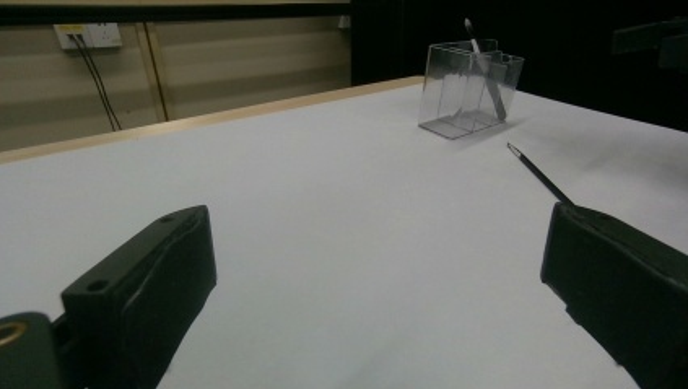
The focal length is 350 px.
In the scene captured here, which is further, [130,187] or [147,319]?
[130,187]

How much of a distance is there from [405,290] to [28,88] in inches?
56.04

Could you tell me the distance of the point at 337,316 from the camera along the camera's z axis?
0.205m

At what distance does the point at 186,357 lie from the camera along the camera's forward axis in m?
0.178

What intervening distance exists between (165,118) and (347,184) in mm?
1357

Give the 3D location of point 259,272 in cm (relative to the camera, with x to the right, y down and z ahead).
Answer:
(-5.6, 5.1, 23.2)

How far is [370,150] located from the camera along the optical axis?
397mm

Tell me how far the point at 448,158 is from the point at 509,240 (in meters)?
0.139

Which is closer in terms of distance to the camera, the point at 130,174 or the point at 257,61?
the point at 130,174

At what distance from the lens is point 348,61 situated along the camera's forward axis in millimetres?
1949

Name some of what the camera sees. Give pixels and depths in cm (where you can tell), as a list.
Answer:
- clear box (472,90)
- thin brush (540,173): 36.0 cm

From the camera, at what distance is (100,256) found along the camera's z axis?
0.775 ft

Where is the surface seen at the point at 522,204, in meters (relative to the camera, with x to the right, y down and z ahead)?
(0.161, 0.009, 0.317)

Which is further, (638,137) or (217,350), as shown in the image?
(638,137)

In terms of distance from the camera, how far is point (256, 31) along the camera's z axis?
1.535 metres

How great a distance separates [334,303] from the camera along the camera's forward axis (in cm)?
21.3

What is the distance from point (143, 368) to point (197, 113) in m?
1.621

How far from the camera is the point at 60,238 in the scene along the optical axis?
0.250m
